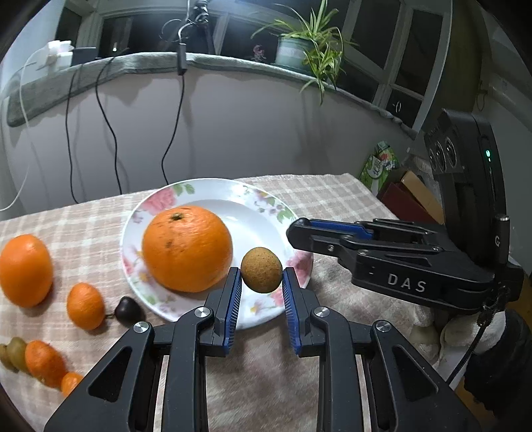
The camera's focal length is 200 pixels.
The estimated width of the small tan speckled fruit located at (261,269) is 2.4 cm.
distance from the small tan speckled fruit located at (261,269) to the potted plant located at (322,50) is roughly 47.7 cm
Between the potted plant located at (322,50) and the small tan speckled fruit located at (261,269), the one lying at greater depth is the potted plant.
